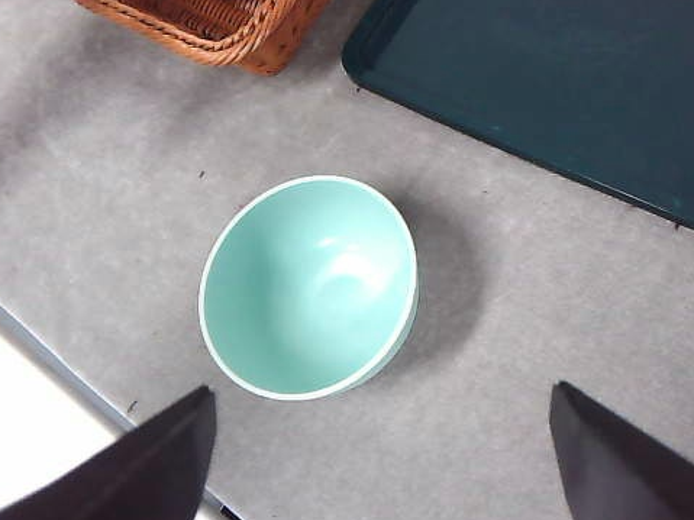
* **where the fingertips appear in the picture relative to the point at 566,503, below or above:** Above.
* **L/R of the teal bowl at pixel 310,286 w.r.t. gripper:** Left.
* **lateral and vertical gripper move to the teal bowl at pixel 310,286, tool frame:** 43 mm to the left and 89 mm down.
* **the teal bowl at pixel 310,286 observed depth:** 388 mm.
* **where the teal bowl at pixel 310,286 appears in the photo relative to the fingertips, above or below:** Above.
